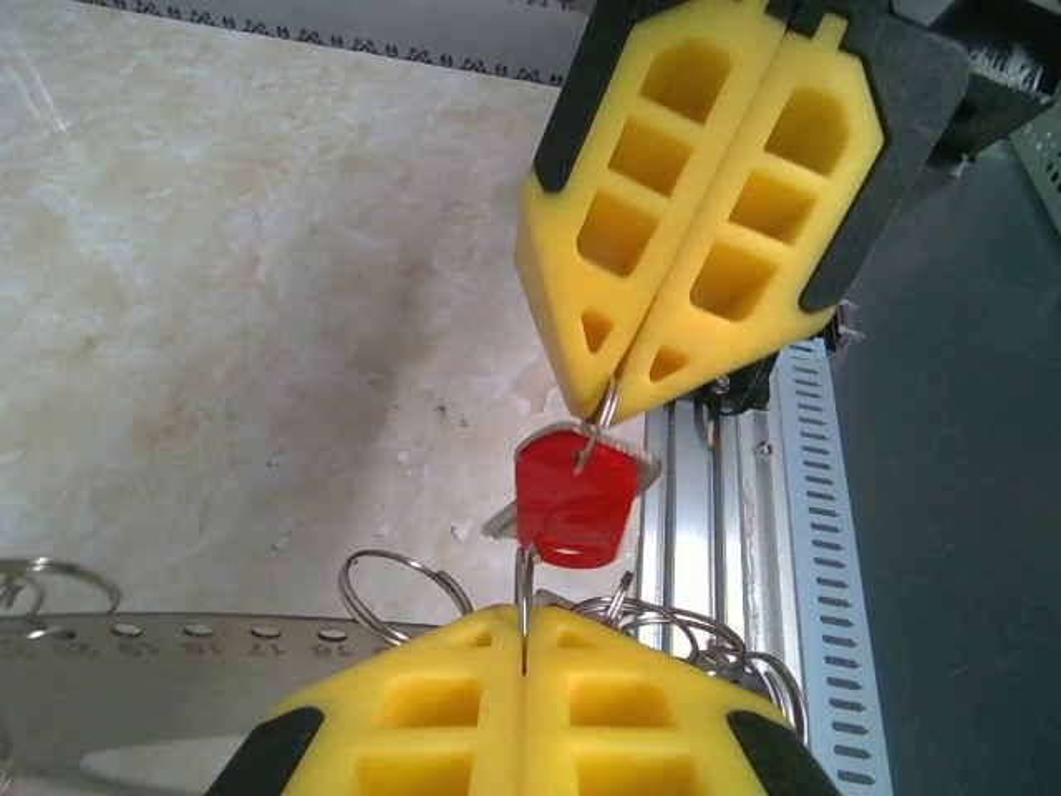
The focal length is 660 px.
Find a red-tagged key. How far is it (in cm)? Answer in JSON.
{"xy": [576, 499], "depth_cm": 10.3}
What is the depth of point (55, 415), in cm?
38.1
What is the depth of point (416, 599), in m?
0.34
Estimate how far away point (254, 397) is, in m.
0.40
